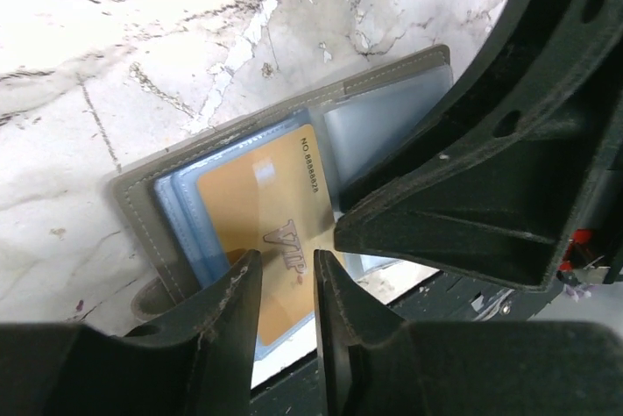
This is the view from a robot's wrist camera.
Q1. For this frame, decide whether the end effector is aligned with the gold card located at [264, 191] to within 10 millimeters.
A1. no

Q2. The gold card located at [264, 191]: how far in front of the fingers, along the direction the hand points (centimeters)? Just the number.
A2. 1.9

